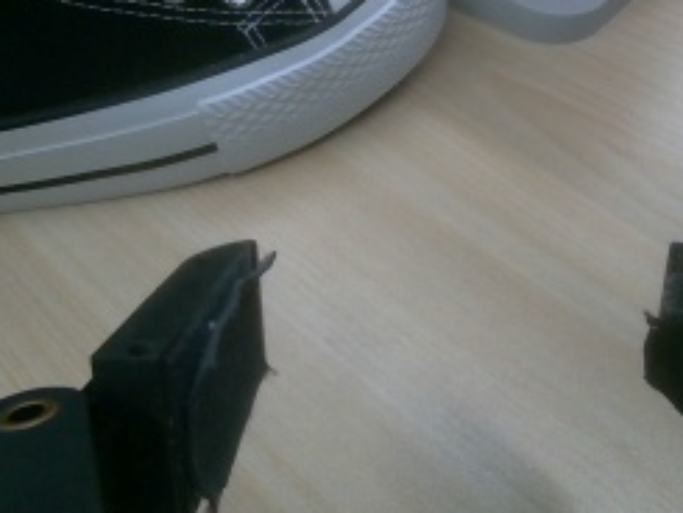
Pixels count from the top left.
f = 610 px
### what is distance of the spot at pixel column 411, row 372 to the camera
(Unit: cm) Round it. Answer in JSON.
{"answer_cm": 15}

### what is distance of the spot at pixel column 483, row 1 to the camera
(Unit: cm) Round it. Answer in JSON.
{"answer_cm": 23}

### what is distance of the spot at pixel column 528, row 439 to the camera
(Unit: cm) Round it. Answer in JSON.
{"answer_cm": 14}

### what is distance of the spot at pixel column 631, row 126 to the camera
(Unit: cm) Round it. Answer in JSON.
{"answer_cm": 19}

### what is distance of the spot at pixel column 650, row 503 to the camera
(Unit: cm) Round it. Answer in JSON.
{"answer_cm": 13}

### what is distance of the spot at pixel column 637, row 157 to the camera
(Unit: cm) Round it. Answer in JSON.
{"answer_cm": 19}

